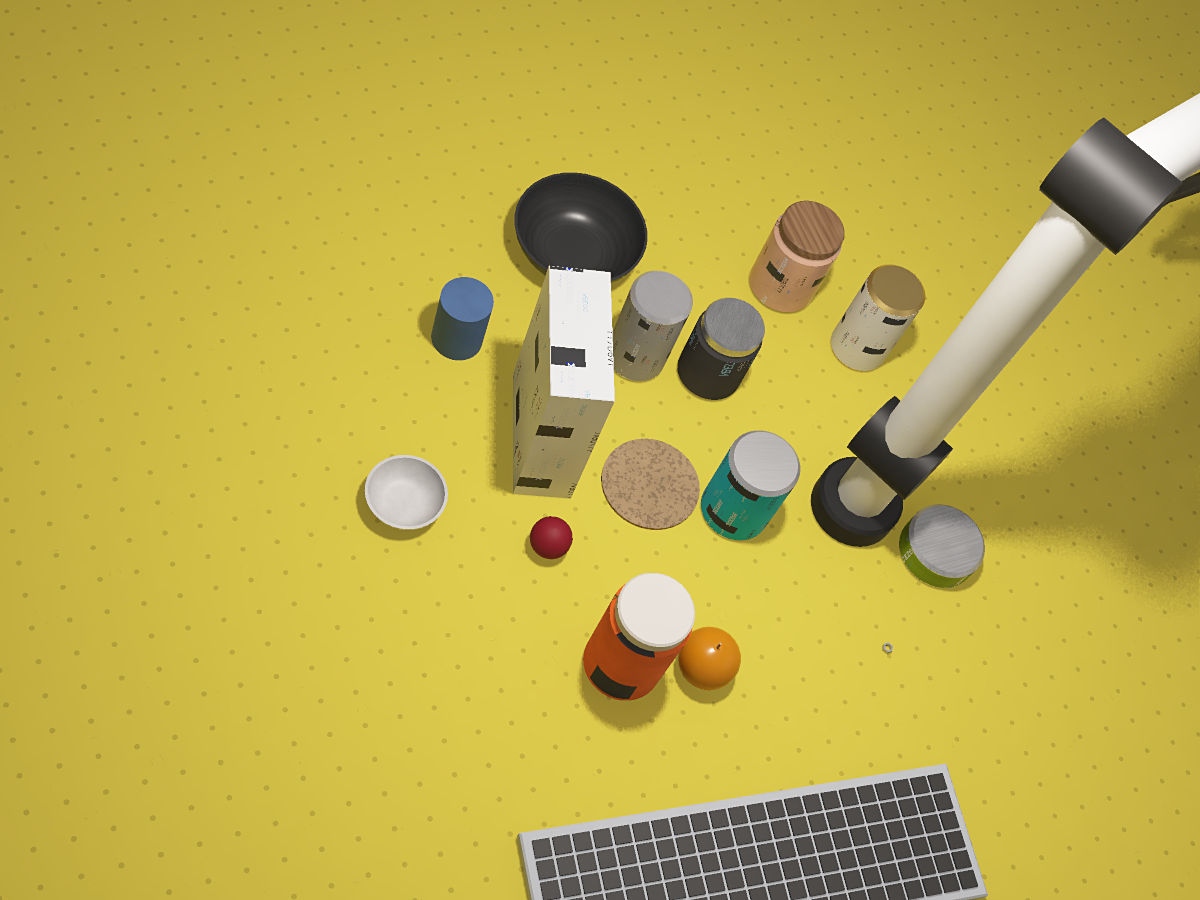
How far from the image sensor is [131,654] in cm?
143.5

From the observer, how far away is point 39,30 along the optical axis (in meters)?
1.75

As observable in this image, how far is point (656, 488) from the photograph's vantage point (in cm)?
163.4

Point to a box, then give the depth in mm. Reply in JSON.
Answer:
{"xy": [562, 382], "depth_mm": 1436}

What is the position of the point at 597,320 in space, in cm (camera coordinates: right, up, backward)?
(-0.2, 12.1, -147.8)

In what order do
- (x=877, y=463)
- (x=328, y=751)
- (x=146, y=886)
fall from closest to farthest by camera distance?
(x=146, y=886) < (x=328, y=751) < (x=877, y=463)

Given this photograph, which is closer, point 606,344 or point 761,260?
point 606,344

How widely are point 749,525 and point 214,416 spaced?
0.55m

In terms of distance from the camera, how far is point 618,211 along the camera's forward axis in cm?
176.6

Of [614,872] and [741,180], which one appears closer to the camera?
[614,872]

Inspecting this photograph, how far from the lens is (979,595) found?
166.3 cm

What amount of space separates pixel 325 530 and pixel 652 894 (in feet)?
1.53

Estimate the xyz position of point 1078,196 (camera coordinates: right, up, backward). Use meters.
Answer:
(0.359, 0.190, -1.183)

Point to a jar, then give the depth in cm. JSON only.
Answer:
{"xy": [639, 636], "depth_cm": 139.8}

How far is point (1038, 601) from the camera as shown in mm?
1676

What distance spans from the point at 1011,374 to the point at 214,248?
0.90 metres

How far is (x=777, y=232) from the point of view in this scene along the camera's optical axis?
1709mm

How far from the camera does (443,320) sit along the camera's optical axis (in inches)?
63.44

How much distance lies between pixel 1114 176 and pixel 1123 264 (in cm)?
81.3
